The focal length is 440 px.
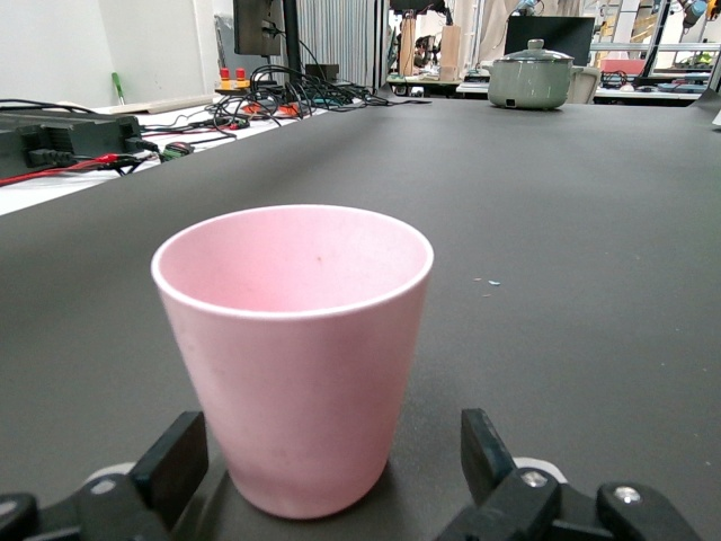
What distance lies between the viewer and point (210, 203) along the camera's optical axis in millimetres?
432

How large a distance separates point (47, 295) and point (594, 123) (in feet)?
3.839

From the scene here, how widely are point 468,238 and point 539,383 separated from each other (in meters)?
0.178

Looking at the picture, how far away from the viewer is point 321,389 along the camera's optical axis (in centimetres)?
10.2

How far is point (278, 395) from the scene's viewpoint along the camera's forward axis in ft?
0.332

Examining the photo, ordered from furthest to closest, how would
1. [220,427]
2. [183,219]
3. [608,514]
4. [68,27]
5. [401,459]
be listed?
[68,27]
[183,219]
[401,459]
[220,427]
[608,514]

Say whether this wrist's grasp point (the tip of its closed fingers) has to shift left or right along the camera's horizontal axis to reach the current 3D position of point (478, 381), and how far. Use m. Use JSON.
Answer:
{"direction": "right", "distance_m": 0.062}

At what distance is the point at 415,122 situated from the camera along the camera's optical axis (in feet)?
3.348

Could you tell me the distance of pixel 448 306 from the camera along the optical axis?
0.256m

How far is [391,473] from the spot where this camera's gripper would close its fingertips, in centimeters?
2.4

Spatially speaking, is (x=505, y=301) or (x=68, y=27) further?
(x=68, y=27)

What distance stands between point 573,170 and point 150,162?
0.580 m

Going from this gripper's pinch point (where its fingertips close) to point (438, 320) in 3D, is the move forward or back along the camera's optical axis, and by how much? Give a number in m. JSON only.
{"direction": "forward", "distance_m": 0.077}

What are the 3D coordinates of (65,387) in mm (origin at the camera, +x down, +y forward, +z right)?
(49, 188, -130)

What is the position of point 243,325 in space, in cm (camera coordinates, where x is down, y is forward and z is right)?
(1.0, 9.1, -2.5)

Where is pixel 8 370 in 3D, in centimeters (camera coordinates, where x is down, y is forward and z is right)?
(4.3, 19.8, -16.3)

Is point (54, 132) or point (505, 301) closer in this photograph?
point (505, 301)

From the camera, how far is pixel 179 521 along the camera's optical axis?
0.135 metres

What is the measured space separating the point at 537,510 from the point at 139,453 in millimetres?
136

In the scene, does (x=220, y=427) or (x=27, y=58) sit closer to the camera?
(x=220, y=427)

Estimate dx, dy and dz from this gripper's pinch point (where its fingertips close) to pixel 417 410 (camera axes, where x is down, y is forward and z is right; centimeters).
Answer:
(-0.7, 1.5, 3.2)

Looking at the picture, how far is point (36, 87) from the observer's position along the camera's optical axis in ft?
6.987

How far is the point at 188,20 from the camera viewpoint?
2.324m

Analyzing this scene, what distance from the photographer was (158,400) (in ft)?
0.596

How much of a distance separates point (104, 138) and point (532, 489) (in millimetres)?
671

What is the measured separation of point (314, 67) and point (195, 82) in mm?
1253

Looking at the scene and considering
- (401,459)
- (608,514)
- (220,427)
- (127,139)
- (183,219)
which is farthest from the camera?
(127,139)
